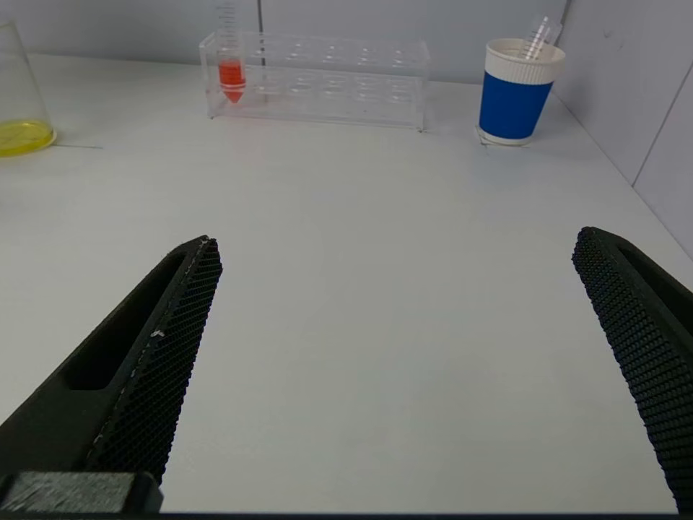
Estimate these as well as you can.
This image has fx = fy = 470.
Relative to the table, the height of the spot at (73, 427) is 14.7 centimeters.
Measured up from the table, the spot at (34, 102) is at 3.9 centimeters.
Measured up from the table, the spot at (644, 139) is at 4.1 centimeters.
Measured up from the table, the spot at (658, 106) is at 7.2 centimeters.
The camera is 21.2 centimeters above the table.
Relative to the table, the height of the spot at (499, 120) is 2.7 centimeters.
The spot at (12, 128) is 2.4 centimeters above the table.
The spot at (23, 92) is 5.0 centimeters above the table.
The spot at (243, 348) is 0.0 centimeters above the table.
